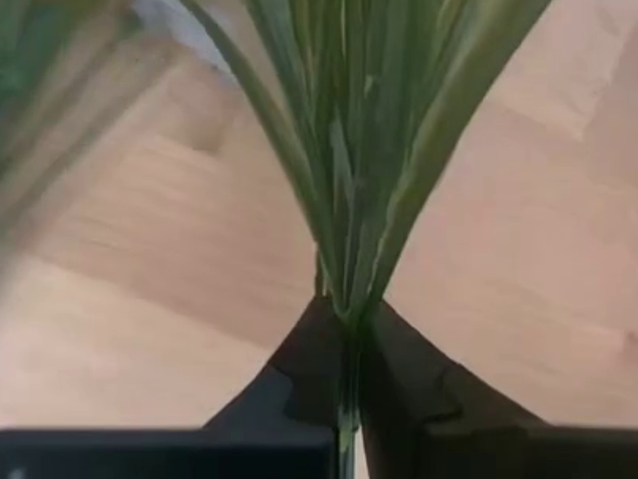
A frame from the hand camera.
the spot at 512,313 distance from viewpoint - 16.8cm
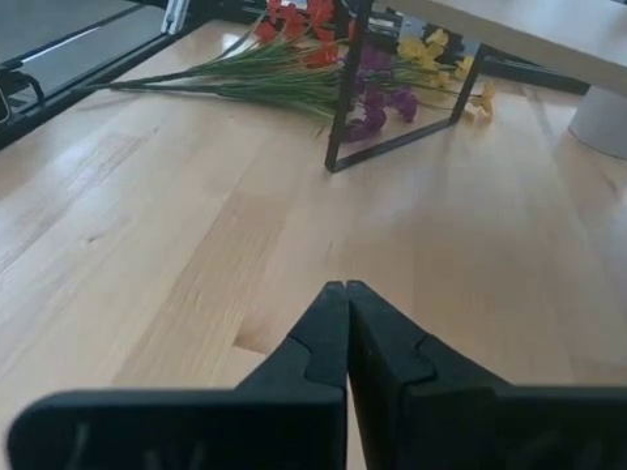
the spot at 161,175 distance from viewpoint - 33.0cm
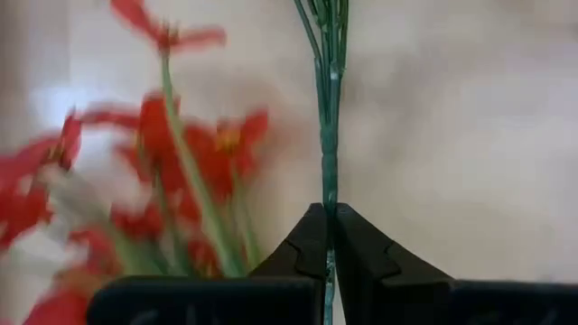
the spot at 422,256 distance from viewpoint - 11.9cm
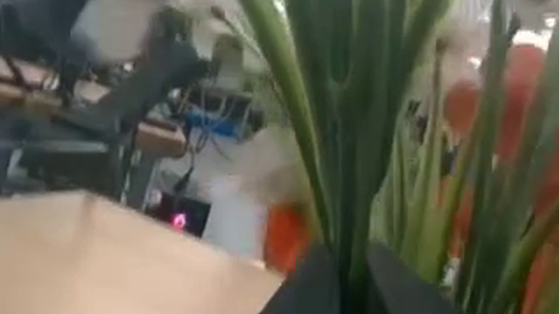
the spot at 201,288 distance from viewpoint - 29.5cm
